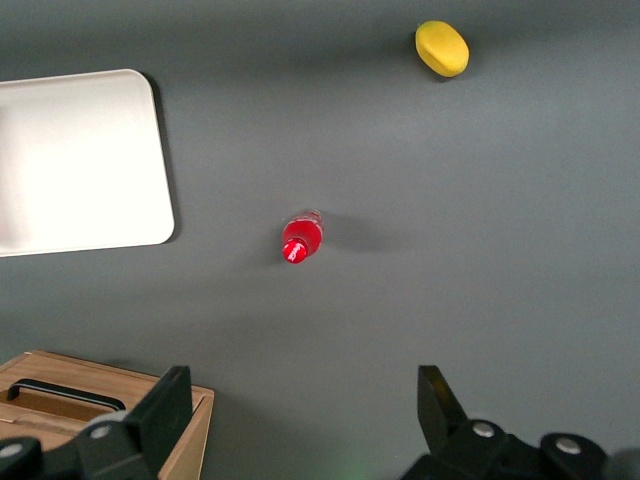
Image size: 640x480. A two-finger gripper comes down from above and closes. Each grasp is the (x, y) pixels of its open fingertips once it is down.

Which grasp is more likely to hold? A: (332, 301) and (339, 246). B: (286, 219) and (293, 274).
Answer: B

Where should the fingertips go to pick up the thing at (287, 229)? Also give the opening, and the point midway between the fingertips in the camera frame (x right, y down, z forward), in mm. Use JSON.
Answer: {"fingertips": [[284, 222], [318, 262]], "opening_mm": 64, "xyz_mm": [-28, 2, 465]}

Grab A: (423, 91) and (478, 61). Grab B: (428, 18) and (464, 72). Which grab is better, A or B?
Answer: B

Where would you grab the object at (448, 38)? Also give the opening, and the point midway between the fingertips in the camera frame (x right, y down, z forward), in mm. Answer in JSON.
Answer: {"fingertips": [[417, 71], [457, 28]], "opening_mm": 79, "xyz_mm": [160, -271, 544]}

